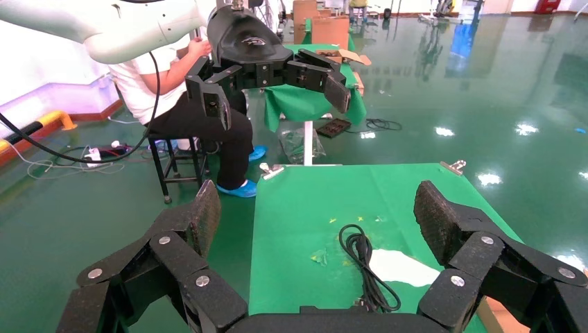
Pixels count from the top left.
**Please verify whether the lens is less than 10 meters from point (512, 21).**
yes

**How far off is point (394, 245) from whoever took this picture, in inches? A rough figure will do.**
Maybe 25 inches.

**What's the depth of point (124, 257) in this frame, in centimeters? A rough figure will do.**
Roughly 9 centimeters from the viewpoint.

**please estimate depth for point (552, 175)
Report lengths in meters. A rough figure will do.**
Close to 1.98 meters.

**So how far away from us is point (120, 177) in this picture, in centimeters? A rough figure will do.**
I'd say 213 centimeters.

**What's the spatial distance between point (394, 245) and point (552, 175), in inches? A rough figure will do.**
That's roughly 79 inches.

